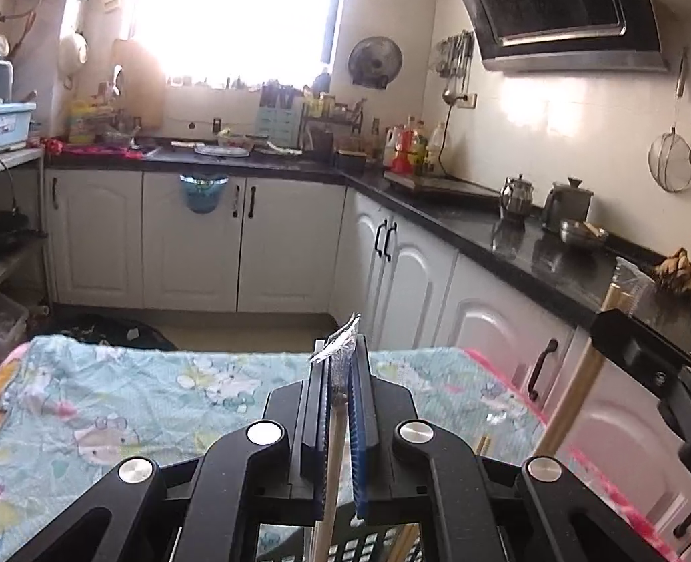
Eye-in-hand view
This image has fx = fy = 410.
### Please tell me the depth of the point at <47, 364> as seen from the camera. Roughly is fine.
46 cm.

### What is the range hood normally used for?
It is used to draw away smoke, steam and smells from cooking.

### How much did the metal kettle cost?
The photo can't show what the metal kettle cost, so I can't tell.

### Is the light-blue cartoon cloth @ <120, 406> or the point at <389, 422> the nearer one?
The point at <389, 422>.

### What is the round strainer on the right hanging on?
The round strainer is hanging on the wall.

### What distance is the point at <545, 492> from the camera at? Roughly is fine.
6 cm.

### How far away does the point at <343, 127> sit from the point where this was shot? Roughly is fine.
200 cm.

